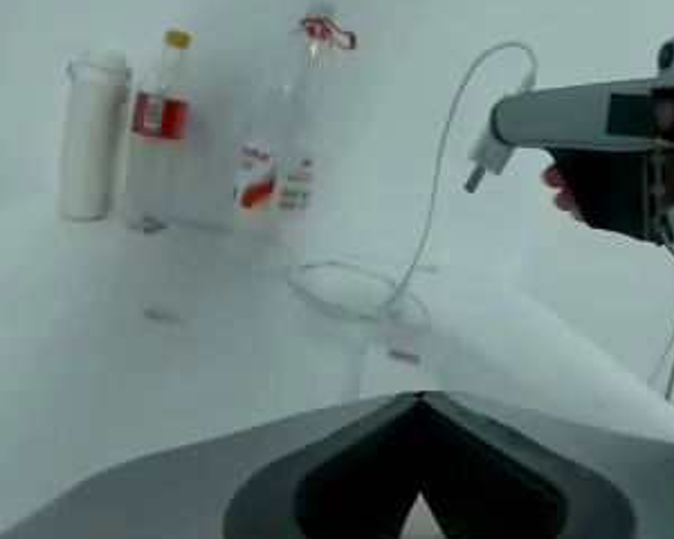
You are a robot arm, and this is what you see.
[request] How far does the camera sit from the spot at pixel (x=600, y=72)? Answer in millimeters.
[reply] That's 427 mm.
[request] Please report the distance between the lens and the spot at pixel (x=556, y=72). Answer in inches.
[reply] Depth: 16.7 in.
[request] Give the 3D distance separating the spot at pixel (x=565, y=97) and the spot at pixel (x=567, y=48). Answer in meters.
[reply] That's roughly 0.495 m.
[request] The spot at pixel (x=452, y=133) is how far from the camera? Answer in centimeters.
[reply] Roughly 45.5 cm from the viewpoint.
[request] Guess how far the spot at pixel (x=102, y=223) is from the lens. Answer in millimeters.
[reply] 420 mm or so.
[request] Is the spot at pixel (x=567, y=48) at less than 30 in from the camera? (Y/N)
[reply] Y
